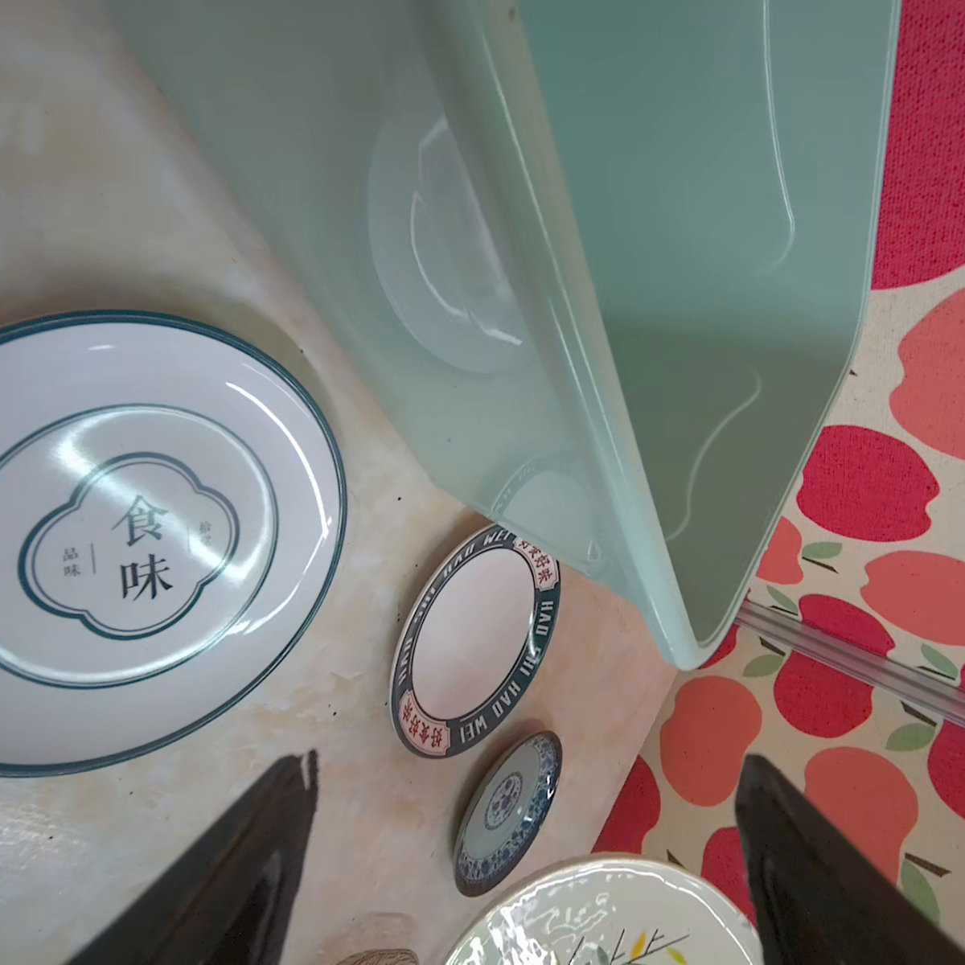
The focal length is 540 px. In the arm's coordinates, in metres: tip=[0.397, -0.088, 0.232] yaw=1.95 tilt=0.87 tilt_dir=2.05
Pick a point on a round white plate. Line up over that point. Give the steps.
Round white plate: at (70, 524)
Going straight down, the gripper lands at: (128, 468)
Error right in the image ≈ -0.023 m
Error up in the image ≈ -0.015 m
Image right, in the arm's axes = (cos(yaw), sin(yaw)) = (cos(1.95), sin(1.95)) = (-0.370, 0.929)
Image up, in the arm's axes = (-sin(yaw), cos(yaw)) = (-0.929, -0.370)
Move = error right × image right + error up × image up = -0.023 × (-0.370, 0.929) + (-0.015) × (-0.929, -0.370) = (0.022, -0.016) m
New position = tip + move = (0.397, -0.088) + (0.022, -0.016) = (0.419, -0.104) m
Distance to move = √(0.022² + (-0.016)²) = 0.027 m
Lined up before the move (within 0.02 m)? 0.027 ≥ 0.02, so no
